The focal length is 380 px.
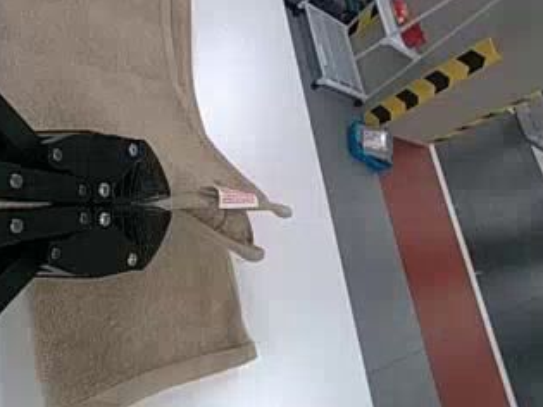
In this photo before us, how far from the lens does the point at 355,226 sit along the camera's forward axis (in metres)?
1.888

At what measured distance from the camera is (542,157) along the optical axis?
18.261ft

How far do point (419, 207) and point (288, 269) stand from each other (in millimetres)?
2188

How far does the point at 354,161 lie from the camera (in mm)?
2081

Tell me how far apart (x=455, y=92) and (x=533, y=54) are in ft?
1.288

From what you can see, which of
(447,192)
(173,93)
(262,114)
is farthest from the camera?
(447,192)

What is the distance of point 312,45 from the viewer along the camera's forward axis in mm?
2179

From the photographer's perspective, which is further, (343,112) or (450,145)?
(450,145)

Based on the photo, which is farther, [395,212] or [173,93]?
[395,212]

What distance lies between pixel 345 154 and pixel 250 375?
70.93 inches

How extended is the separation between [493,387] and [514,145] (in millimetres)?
3542

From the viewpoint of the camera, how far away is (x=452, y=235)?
2.559 meters

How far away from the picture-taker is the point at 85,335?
276 millimetres

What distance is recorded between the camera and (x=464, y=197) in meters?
2.959

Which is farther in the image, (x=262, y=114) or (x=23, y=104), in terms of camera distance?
(x=262, y=114)

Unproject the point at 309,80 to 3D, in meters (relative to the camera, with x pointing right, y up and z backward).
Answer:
(0.212, 0.683, -2.058)

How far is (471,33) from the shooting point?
177.4 cm

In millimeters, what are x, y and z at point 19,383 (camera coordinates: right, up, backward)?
(-162, -116, -251)

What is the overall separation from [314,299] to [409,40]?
1.797 meters

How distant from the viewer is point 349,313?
0.454m

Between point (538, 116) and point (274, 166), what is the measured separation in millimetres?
6389

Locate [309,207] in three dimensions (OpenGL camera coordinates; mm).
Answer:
(49, -5, -473)

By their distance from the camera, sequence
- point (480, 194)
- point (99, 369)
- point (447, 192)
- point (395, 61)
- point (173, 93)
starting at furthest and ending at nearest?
point (480, 194) > point (447, 192) > point (395, 61) > point (173, 93) > point (99, 369)
